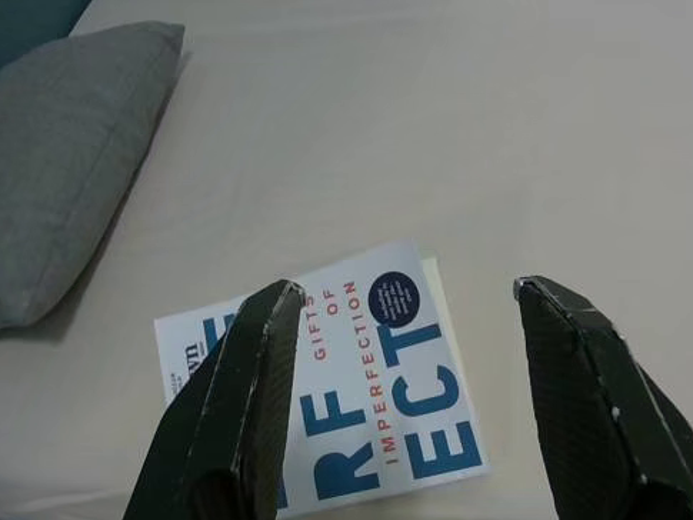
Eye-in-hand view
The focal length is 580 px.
Query: Distance of the white book at (366, 382) from camera < 80 cm? (Y/N)
Result: Y
Query: Range to the point at (243, 476)?
Result: 7.0 cm
Query: How much distance separates the camera from the point at (150, 466)?
Result: 6.9 cm
Query: Verify: the point at (23, 236) has smaller depth from the camera than the point at (332, 475). (Y/N)
Result: N
Query: depth of the point at (362, 296) relative to the point at (579, 510), how much more
Result: 29.1 cm
Query: How far into the scene is the point at (627, 105), counting from the camera?
Result: 45.2 cm
Query: Q: distance between the point at (23, 236) and the white book at (366, 382)?
Result: 31.7 cm
